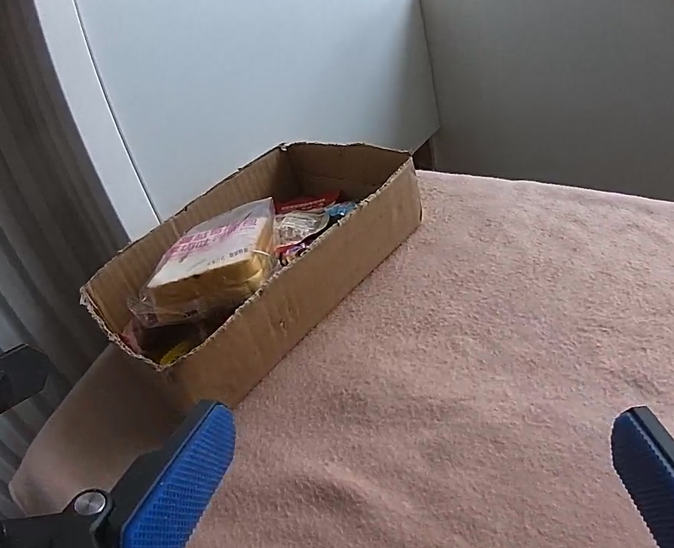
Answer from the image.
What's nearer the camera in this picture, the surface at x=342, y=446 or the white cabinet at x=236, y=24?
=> the surface at x=342, y=446
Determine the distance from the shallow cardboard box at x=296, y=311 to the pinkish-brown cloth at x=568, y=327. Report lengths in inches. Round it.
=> about 7 inches
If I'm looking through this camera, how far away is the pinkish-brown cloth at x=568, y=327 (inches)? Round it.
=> about 10 inches
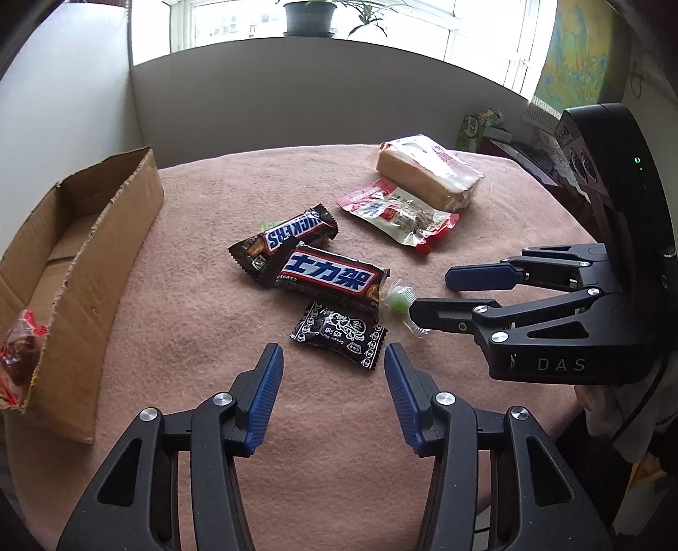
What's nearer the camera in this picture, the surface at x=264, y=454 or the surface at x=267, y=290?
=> the surface at x=264, y=454
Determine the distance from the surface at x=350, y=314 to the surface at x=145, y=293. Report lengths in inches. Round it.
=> about 6 inches
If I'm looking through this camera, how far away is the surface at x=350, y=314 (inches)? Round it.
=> about 6 inches
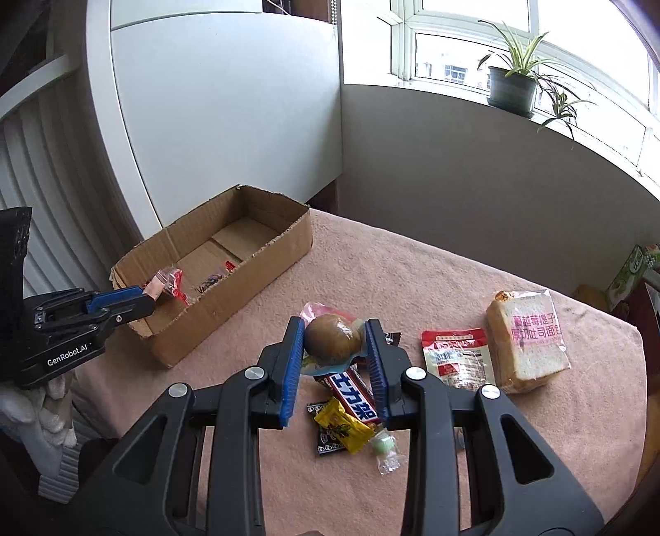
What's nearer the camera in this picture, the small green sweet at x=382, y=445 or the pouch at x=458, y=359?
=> the small green sweet
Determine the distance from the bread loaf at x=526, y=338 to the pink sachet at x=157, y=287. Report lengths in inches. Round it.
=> about 14 inches
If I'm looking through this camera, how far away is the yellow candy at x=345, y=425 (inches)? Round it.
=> about 7 inches
